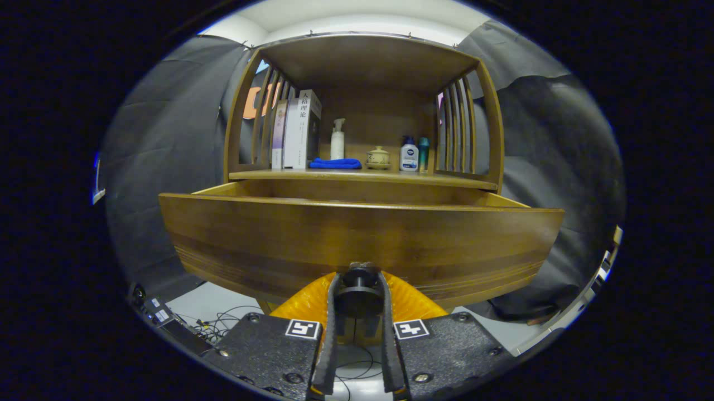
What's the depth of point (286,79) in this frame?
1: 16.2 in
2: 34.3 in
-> 1
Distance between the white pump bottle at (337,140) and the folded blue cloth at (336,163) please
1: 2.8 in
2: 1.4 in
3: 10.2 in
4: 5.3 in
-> 4
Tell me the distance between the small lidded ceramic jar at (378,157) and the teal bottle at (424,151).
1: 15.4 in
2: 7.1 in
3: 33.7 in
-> 2
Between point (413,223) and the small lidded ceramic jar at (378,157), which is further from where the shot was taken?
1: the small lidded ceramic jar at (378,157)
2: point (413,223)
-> 1
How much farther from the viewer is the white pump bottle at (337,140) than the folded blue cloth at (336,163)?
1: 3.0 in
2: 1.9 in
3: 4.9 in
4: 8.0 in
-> 1
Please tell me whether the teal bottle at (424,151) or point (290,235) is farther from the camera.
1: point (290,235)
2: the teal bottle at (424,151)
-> 2
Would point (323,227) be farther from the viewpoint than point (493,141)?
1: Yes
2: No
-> 2
